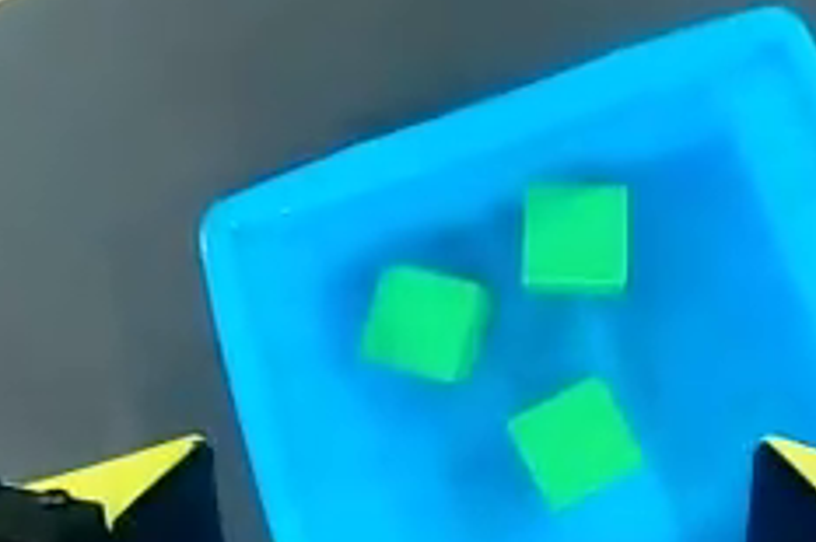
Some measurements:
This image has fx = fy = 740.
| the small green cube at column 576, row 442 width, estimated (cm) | 3 |
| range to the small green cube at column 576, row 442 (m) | 0.19 |
